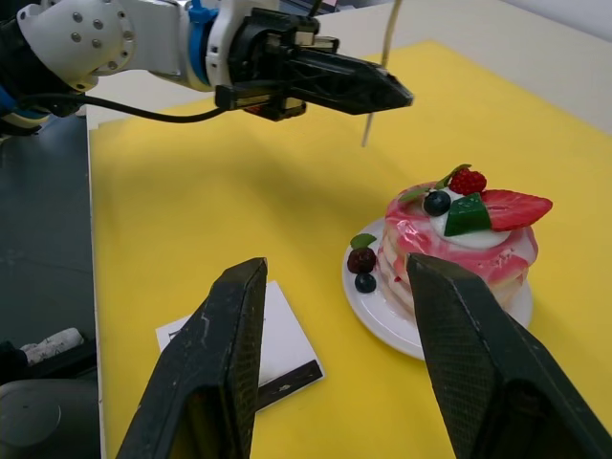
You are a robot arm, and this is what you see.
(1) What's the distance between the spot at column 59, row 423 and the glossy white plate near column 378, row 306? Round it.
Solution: It's about 13 inches.
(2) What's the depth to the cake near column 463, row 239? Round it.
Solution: It's 8 inches away.
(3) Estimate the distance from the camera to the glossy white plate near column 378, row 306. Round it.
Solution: Its depth is about 9 inches.
